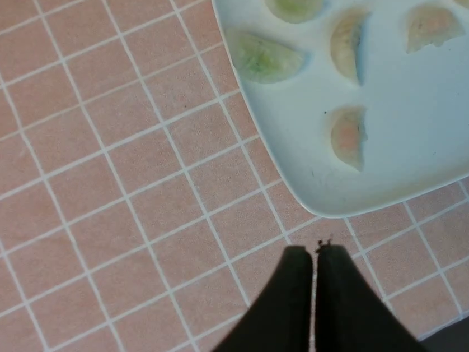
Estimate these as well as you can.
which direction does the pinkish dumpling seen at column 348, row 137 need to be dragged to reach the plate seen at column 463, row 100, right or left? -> Right.
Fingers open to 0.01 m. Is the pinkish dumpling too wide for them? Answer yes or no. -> Yes.
